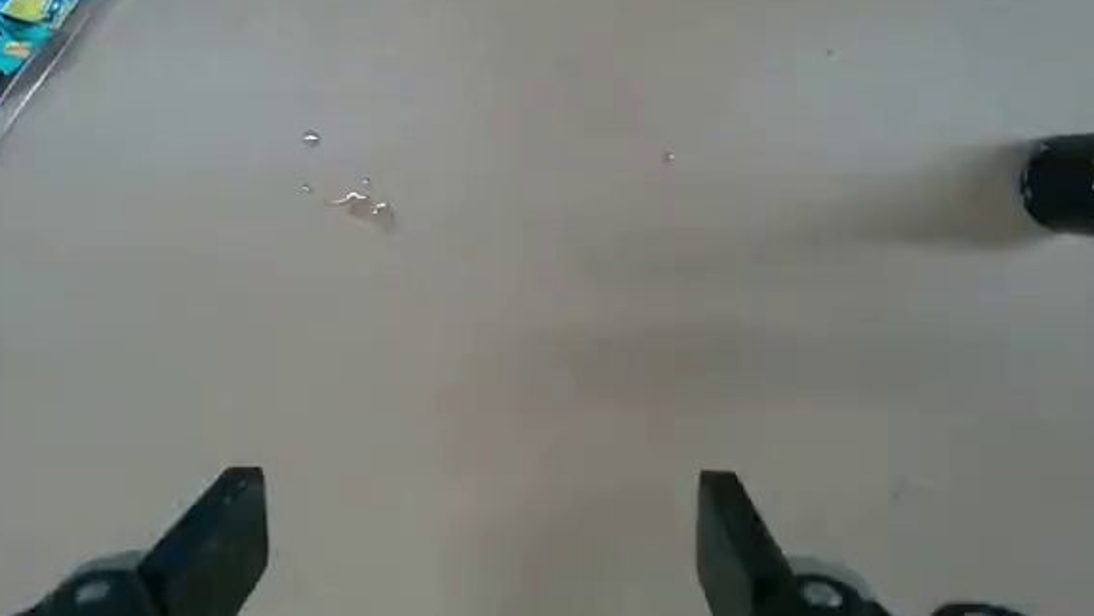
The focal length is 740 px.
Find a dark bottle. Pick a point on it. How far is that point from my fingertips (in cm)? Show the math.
Where the fingertips would meet: pixel (486, 481), depth ~ 15.6 cm
Dark bottle: pixel (1079, 174), depth ~ 58.5 cm
Forward = object depth - fingertip depth = 58.5 - 15.6 = 42.9 cm
Right of the fingertips ~ 45.1 cm
Down from the fingertips ~ -10.4 cm
Total distance = sqrt(forward**2 + right**2 + down**2) = sqrt(42.9**2 + 45.1**2 + (-10.4)**2) = 63.1 cm
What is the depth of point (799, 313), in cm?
64.8
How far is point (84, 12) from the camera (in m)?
0.587
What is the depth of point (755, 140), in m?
0.628
